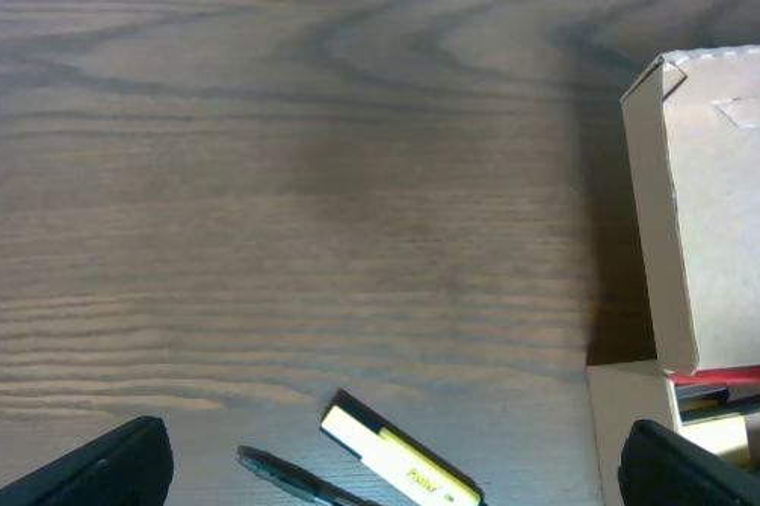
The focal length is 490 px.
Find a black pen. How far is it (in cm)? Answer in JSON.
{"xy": [299, 488], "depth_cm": 30.6}
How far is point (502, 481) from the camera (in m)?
0.32
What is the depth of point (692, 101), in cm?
23.8
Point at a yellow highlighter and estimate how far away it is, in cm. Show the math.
Location: (352, 423)
Opposite edges: (391, 482), (416, 450)
Span in pixels = sqrt((416 - 391)^2 + (482 - 450)^2) = 41 px
Real span: about 2.5 cm
Depth = focal length * real span / span in pixels = 490 * 2.5 / 41 = 29.9 cm
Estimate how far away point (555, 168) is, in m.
0.35
